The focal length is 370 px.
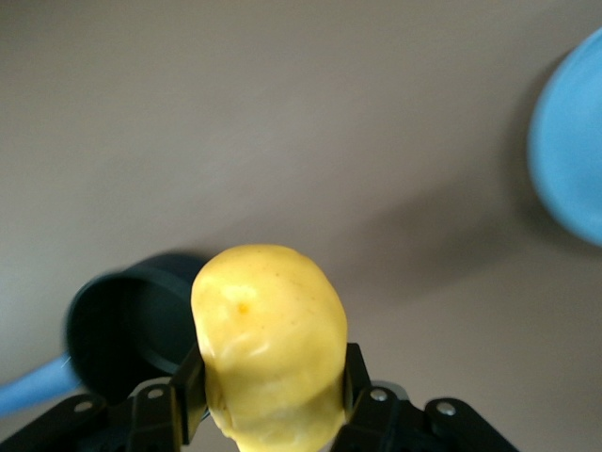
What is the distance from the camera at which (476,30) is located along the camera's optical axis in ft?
1.030

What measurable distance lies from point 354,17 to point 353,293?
26.7 cm

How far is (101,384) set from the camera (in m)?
0.383

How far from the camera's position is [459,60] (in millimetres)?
321

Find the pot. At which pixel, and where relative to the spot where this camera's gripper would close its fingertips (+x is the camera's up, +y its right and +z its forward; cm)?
(133,331), offset (-6.2, -18.8, 25.8)

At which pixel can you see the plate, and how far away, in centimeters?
(566,169), 31.4 centimeters

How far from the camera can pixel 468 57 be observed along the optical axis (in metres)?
0.319

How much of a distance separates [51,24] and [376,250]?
41.5 centimetres

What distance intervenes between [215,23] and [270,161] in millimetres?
143

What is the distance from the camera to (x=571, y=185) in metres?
0.317

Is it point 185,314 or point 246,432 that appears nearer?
point 246,432

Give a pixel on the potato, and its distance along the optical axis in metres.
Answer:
(270, 347), 0.122 metres

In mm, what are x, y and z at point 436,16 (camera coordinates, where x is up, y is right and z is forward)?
(186, 118, 317)

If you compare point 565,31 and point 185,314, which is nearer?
point 565,31

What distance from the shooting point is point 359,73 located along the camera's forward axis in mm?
339

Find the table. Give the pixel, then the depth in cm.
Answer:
[283,123], 36.1 cm

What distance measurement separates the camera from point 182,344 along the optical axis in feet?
1.367

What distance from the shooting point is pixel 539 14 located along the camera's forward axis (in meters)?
0.303

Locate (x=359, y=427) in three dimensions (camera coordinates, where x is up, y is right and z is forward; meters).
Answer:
(-0.052, 0.015, 0.093)

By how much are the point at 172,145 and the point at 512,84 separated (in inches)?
13.06
